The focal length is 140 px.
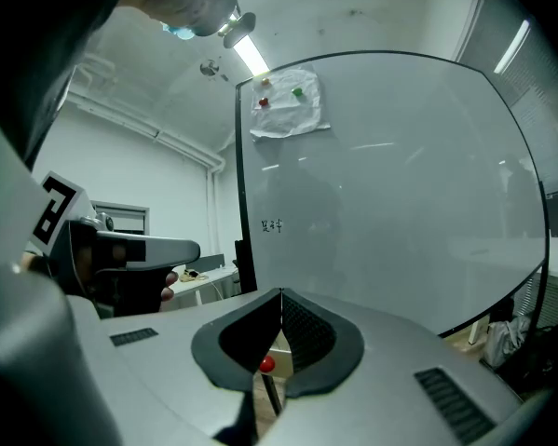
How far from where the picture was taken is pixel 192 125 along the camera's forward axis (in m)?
2.187

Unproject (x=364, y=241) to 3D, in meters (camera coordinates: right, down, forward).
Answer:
(0.169, 0.037, 0.252)

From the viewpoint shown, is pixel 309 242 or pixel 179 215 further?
pixel 179 215

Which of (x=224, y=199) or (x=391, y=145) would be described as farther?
(x=224, y=199)

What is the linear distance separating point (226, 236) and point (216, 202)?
747mm

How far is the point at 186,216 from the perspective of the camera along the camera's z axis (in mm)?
2241

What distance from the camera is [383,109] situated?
9.38 inches

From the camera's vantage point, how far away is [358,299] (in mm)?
249

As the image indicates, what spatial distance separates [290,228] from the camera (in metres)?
0.300

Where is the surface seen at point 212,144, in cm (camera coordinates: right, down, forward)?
(-142.5, -168.3, 266.7)

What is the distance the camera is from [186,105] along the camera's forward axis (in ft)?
5.709

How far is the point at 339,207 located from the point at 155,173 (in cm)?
262.6

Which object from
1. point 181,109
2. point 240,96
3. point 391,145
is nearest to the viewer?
point 391,145

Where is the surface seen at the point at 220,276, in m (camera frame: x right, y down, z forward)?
(-0.861, 0.777, 1.916)

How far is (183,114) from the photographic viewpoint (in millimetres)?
1877

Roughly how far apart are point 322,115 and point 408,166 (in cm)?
22.6

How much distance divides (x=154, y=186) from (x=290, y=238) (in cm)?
246.4

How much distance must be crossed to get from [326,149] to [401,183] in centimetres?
17.5

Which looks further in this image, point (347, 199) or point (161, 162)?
point (161, 162)

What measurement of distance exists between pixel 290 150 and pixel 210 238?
2.754 metres

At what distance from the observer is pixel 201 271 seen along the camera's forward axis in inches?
83.12

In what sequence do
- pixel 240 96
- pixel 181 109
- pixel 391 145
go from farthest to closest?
pixel 181 109 → pixel 240 96 → pixel 391 145

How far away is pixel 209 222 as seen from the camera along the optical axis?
2.658 m
